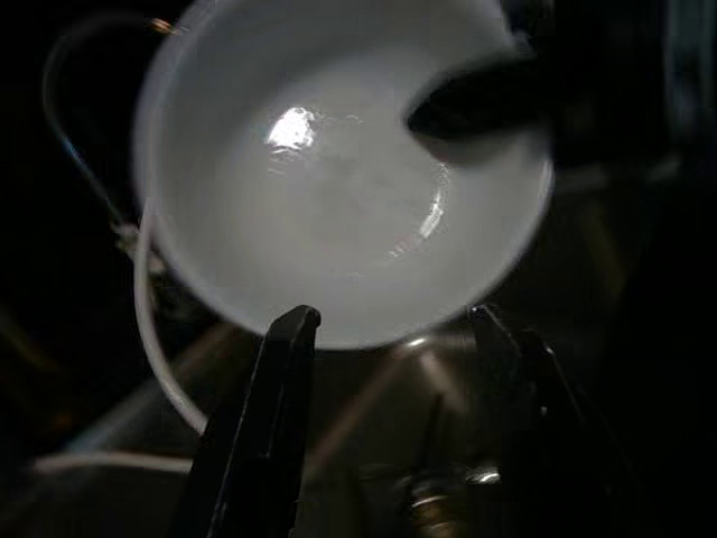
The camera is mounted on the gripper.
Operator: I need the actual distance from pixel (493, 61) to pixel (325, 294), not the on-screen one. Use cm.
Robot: 11.1 cm
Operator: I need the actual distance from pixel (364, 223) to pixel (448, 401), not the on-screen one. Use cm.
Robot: 39.1 cm
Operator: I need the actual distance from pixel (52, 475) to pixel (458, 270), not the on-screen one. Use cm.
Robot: 38.4 cm
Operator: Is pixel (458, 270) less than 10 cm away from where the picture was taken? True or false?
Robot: false
